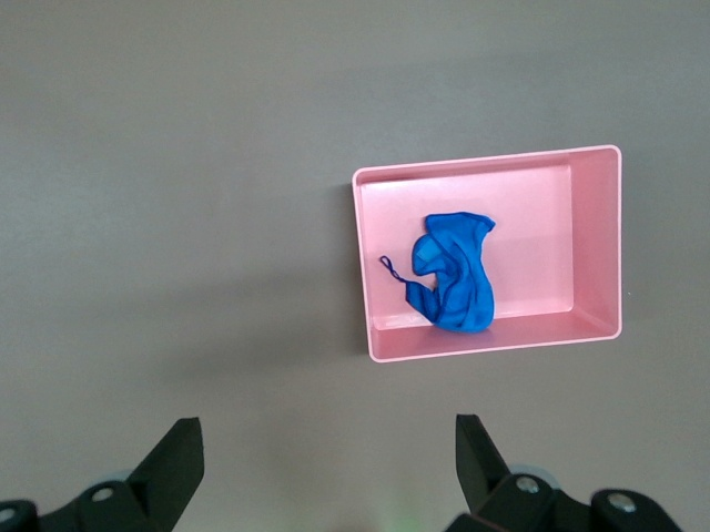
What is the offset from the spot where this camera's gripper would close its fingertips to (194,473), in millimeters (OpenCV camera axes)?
(-44, 10, -20)

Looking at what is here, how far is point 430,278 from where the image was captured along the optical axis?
630 millimetres

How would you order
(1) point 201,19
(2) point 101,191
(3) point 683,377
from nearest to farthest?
(1) point 201,19 < (2) point 101,191 < (3) point 683,377

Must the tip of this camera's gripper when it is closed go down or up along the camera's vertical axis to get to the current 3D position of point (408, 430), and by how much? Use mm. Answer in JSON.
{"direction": "down", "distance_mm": 194}

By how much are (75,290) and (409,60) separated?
0.58 m

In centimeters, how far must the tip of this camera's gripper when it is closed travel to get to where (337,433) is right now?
54.2

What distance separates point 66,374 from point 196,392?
0.20m

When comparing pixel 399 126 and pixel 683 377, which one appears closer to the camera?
pixel 399 126

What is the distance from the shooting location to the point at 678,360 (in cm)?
64.9

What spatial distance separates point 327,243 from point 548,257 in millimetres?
322

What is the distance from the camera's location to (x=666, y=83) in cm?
58.4

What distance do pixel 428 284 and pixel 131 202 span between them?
0.44 m

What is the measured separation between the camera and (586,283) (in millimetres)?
598

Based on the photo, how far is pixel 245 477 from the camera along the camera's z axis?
67.9 centimetres

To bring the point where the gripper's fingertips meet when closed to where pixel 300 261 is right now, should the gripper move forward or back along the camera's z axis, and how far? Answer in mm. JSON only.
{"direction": "forward", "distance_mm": 460}

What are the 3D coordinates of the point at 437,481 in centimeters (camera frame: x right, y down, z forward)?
(12.8, 34.2, 68.1)

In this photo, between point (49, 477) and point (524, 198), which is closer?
point (524, 198)

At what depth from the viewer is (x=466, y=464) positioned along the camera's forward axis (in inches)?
5.33

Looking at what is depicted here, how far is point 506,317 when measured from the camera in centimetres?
63.9

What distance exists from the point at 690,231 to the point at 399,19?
512 millimetres

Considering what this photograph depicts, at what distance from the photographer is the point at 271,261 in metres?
0.62

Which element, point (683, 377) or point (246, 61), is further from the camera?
point (683, 377)

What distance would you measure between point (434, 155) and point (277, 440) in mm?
491

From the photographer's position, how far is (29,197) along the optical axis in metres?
0.61

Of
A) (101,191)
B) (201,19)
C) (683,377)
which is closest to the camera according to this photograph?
(201,19)

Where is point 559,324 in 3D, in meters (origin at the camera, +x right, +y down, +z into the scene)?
(0.282, 0.079, 0.597)

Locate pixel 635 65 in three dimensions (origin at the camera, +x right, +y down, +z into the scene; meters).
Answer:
(0.379, -0.276, 0.581)
